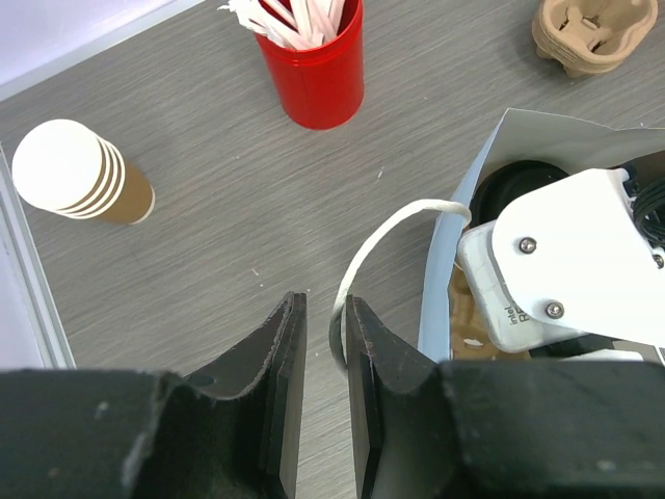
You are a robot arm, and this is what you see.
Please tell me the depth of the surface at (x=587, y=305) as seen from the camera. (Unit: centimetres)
11.3
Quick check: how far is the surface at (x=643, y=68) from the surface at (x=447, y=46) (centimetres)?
23.2
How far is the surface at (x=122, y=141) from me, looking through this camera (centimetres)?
52.3
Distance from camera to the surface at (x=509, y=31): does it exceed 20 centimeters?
yes
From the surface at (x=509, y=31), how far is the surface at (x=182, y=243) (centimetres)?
48.1
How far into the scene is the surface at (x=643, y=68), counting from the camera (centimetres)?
48.1
